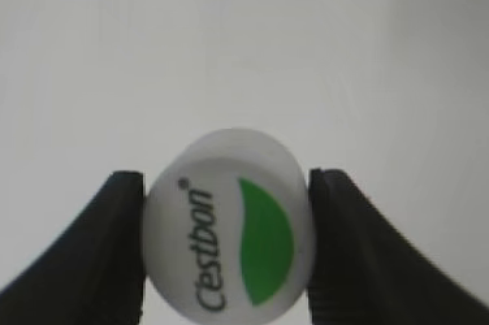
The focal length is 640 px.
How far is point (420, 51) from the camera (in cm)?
17.9
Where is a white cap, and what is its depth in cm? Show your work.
Pixel: (226, 217)
Endpoints: (142, 229), (314, 229)
Size in the image = 314 − 142 = 172 px
Real size ≈ 2.8 cm
Distance = focal length × real size / size in the image = 640 × 2.8 / 172 = 10.4 cm
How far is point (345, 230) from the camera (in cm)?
9.4
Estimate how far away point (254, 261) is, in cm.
10.0
